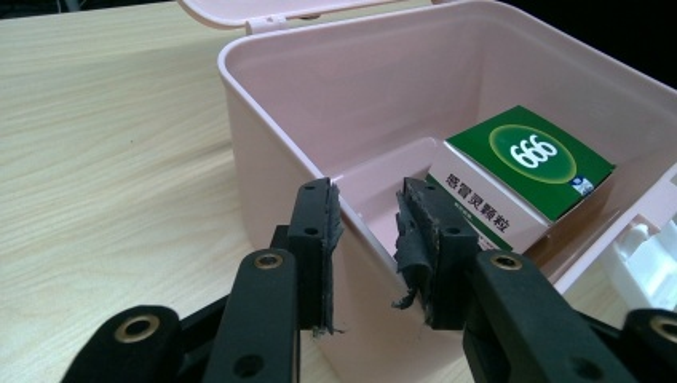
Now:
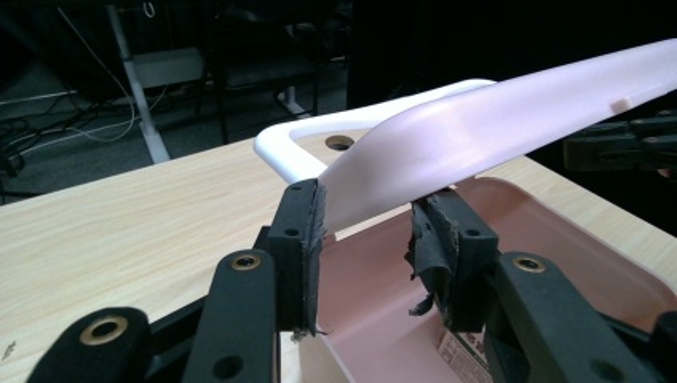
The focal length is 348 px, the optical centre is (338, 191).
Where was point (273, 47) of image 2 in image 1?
out of view
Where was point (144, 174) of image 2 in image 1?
[45, 22]
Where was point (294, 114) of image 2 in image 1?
hidden
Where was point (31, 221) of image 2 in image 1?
out of view
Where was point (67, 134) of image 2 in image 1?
out of view
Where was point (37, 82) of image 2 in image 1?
out of view
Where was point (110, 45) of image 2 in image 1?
out of view
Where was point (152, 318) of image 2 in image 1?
[50, 170]
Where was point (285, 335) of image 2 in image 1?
[225, 192]
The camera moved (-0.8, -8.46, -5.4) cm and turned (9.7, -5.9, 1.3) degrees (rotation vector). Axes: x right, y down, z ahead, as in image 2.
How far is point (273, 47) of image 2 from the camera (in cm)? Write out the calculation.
Same point in image 1: out of view, so can't triangulate
Depth ≈ 143.1 cm
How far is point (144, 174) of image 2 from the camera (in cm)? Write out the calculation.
Same point in image 1: (45, 22)
Lens distortion: small
With the camera's turn undone = (45, 22) rotated by (-9.7, 5.9, -1.3) degrees = (114, 104)
Disparity in y = 104 - 174 = -70 px
Pixels from centre = 104 - 191 = -87 px
Depth = (focal length * move down - pixels from centre * move ahead) / disparity = (348 * (-8.46) - (-87) * (-5.4)) / (-70) = (-2944.08 - 469.8) / (-70) = -3413.88 / (-70) = 48.8 cm
